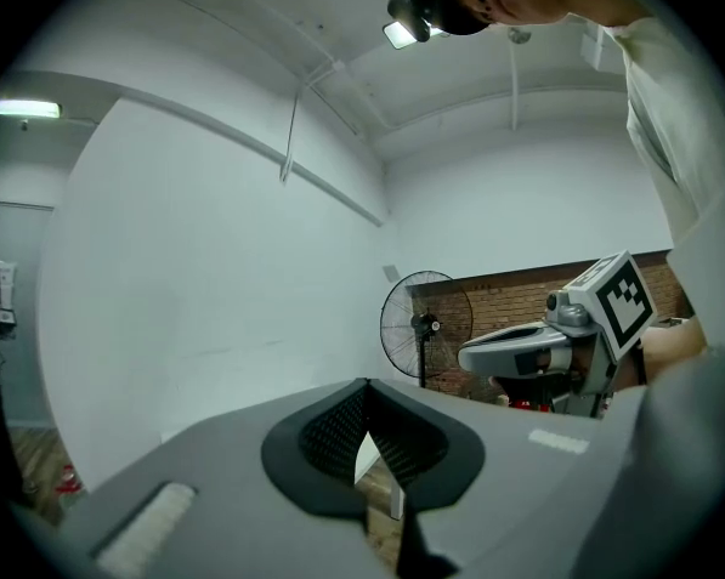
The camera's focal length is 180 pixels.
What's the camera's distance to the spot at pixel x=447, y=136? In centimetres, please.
I'd say 156.3 centimetres.
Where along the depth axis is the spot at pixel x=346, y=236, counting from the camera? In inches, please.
Its depth is about 55.4 inches.
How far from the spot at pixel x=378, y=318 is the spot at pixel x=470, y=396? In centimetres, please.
Best guess: 98.0 centimetres.
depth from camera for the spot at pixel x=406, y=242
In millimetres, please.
Approximately 1848 millimetres.
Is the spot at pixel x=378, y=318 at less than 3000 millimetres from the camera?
Yes
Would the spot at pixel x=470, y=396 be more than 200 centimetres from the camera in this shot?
No
